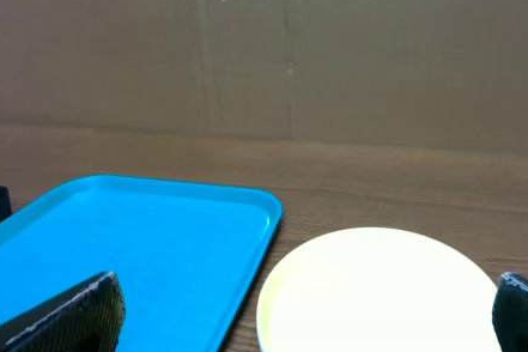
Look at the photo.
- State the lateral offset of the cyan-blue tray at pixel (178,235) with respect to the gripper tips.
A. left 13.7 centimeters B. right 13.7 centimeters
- A.
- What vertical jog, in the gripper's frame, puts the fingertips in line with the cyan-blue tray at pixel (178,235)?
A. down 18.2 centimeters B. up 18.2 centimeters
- A.
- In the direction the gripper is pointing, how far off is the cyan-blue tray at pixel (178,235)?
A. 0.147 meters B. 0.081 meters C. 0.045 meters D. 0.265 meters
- D.
